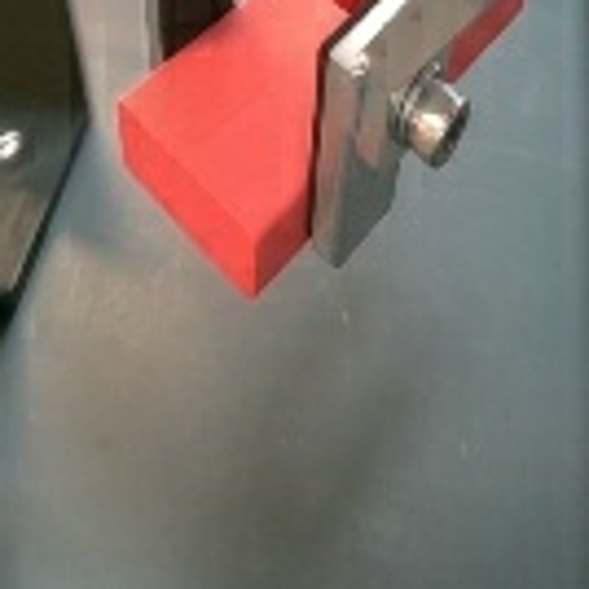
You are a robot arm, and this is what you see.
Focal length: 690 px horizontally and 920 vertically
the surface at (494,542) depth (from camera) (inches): 8.5
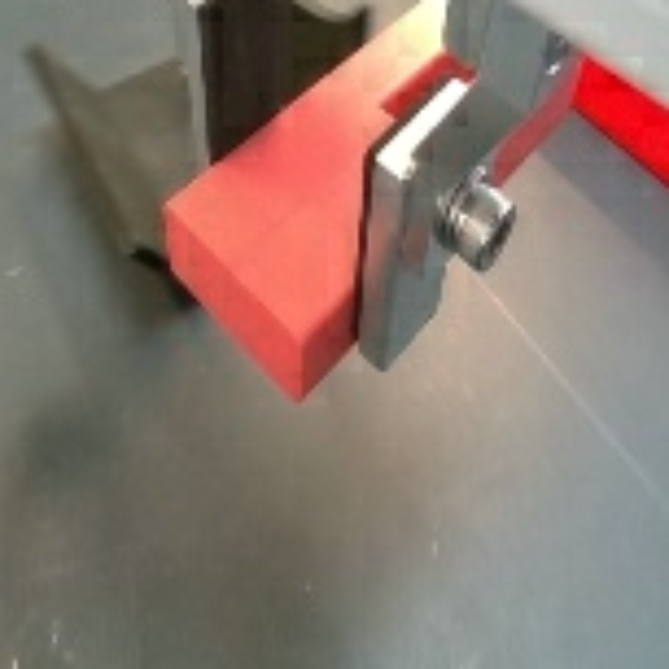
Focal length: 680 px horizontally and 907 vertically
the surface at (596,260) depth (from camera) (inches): 11.9
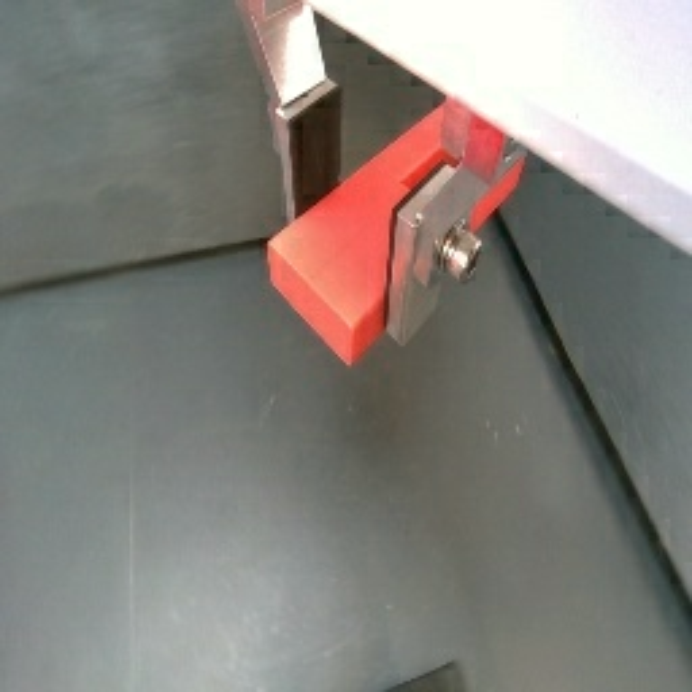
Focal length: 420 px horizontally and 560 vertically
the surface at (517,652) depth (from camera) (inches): 7.4
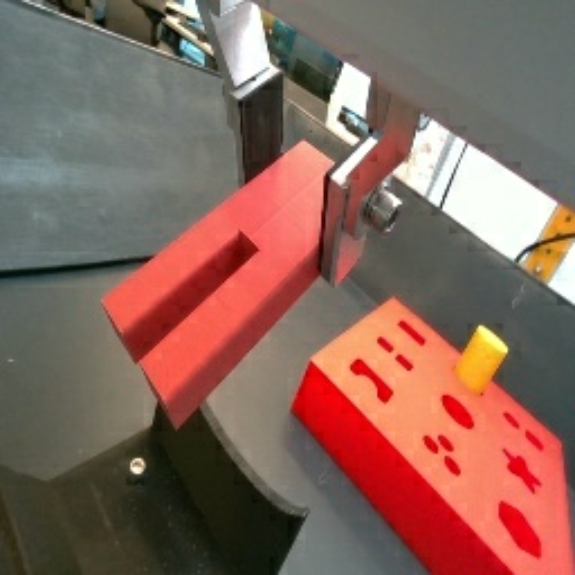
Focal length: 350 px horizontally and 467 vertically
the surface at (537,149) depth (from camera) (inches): 2.2
